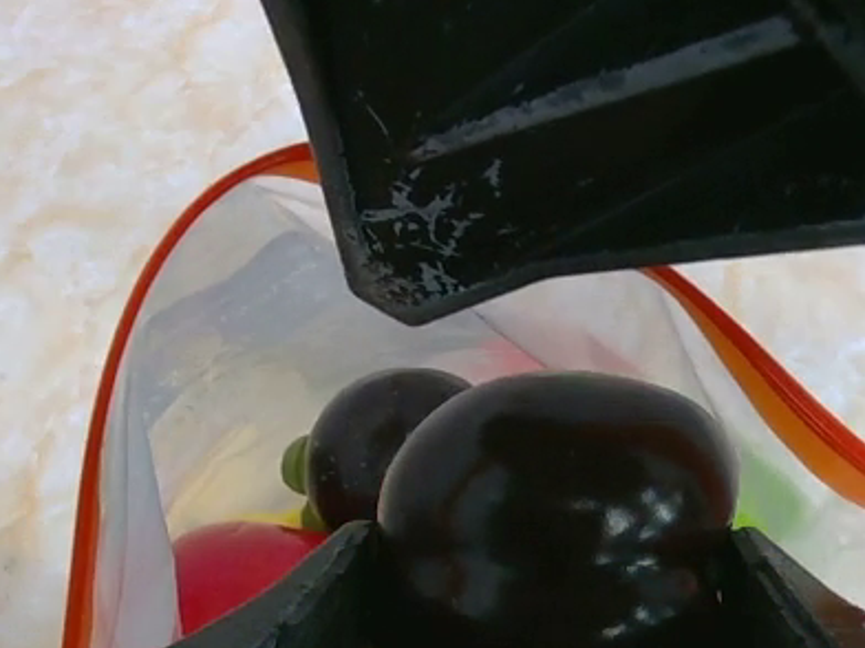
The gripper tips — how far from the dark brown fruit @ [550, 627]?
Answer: 0.04 metres
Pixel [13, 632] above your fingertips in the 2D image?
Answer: no
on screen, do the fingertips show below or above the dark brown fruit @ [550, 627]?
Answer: above
